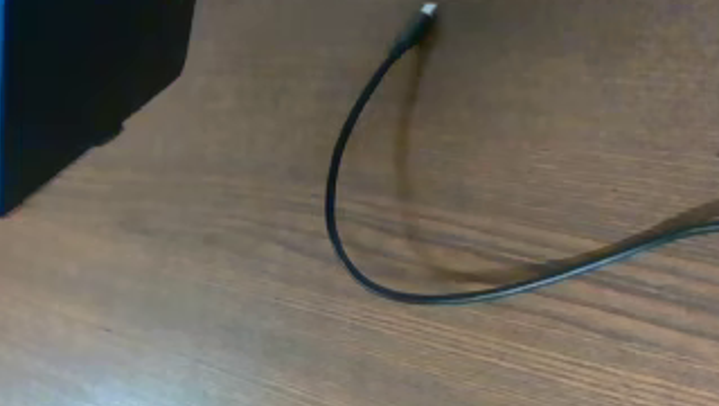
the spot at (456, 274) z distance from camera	33.4 cm
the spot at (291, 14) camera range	41.0 cm
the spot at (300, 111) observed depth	39.5 cm
